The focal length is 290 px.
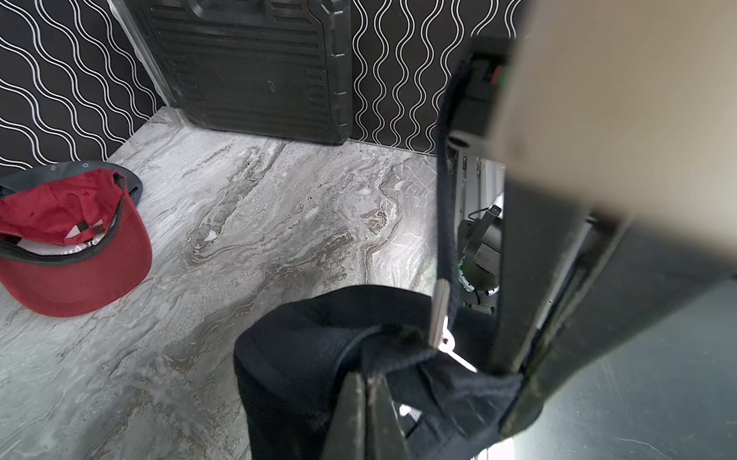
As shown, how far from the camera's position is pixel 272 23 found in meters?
0.456

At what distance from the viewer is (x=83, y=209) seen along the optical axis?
1.586ft

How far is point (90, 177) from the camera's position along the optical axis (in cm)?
49.4

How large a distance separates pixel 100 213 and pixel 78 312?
0.153 metres

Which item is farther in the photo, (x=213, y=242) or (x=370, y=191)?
(x=370, y=191)

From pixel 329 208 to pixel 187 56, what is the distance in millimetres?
362

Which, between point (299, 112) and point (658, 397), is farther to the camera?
point (299, 112)

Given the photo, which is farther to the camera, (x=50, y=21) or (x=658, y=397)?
(x=50, y=21)

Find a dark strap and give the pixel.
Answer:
[443,193]

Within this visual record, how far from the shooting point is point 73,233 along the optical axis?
0.492 m

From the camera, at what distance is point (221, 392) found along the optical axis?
382 mm

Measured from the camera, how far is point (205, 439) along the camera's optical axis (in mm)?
356

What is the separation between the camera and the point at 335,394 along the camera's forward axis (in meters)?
0.102

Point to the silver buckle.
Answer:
(439,311)

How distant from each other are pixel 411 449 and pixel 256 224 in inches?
18.76

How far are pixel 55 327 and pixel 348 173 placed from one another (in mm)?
503

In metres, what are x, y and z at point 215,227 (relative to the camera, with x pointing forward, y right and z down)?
(0.515, -0.270, -0.005)

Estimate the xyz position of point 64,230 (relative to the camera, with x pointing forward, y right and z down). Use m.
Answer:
(0.482, -0.504, 0.001)

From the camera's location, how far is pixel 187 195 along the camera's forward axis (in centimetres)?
55.1
